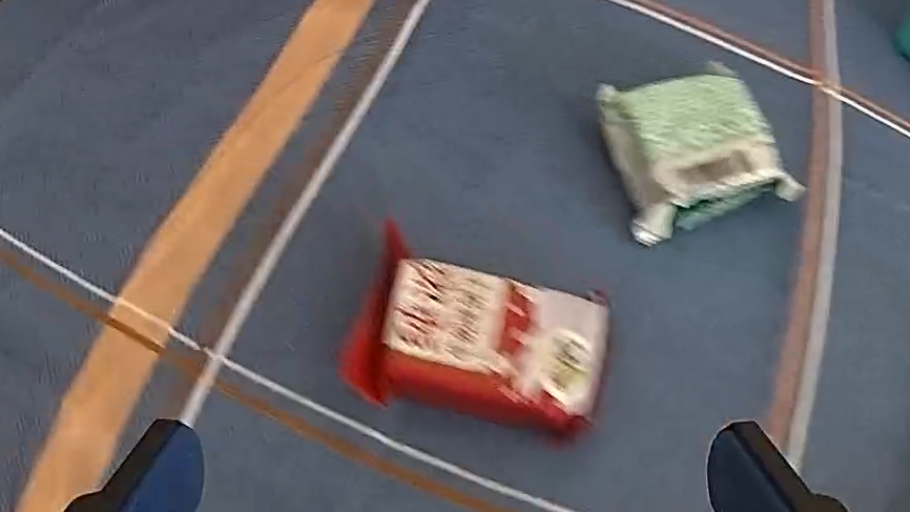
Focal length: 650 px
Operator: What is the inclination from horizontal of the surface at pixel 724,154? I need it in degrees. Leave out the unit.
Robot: 5
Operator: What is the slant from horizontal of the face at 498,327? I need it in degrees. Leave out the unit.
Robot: 1
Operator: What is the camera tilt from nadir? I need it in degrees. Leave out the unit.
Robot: 26
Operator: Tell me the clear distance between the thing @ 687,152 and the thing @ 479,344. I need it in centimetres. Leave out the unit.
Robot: 4.3
